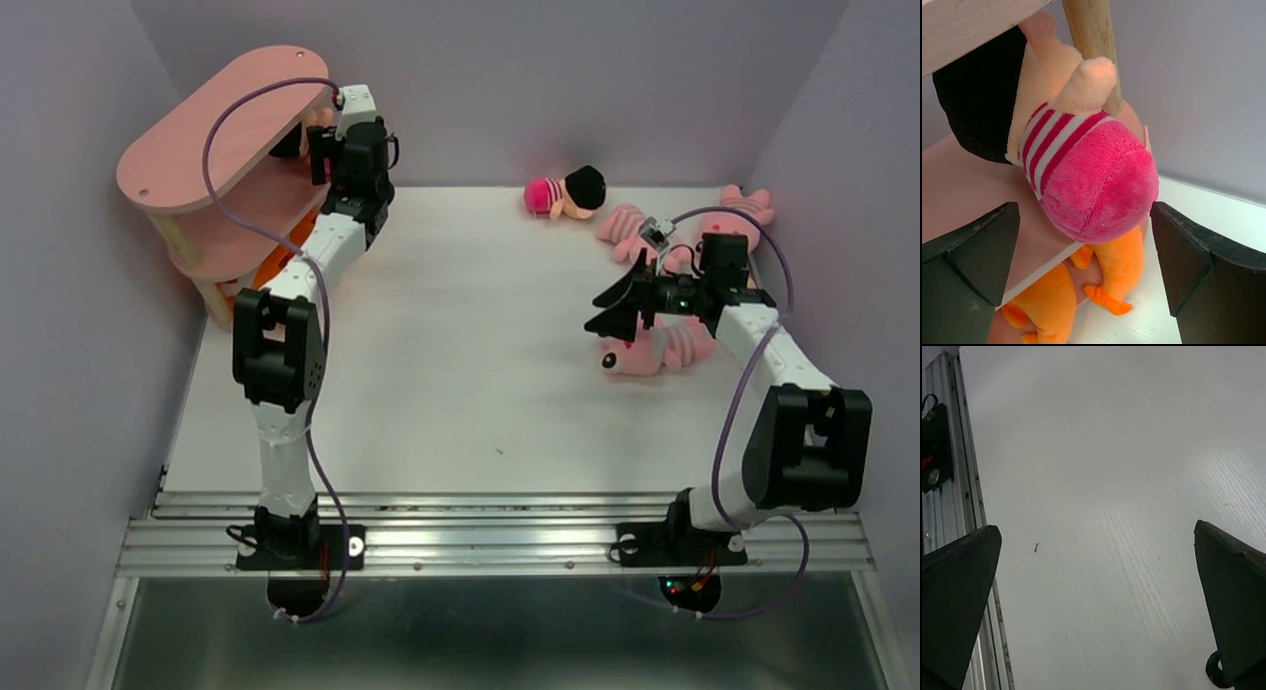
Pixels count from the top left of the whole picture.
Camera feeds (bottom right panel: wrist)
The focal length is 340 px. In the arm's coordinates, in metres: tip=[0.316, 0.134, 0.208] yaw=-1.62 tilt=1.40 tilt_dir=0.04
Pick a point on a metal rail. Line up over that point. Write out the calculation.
Metal rail: pixel (961, 494)
Where the gripper would land: (1203, 599)
Offset right in the image ≈ -0.357 m
Offset up in the image ≈ 0.197 m
Image right, in the arm's axes = (cos(yaw), sin(yaw)) = (cos(-1.62), sin(-1.62)) = (-0.049, -0.999)
Image up, in the arm's axes = (-sin(yaw), cos(yaw)) = (0.999, -0.049)
Move = offset right × image right + offset up × image up = -0.357 × (-0.049, -0.999) + 0.197 × (0.999, -0.049) = (0.214, 0.347) m
Goal = tip + move = (0.316, 0.134) + (0.214, 0.347) = (0.530, 0.481) m
Distance to move = √(0.214² + 0.347²) = 0.408 m
Lined up before moving (within 0.02 m)? 0.408 ≥ 0.02, so no
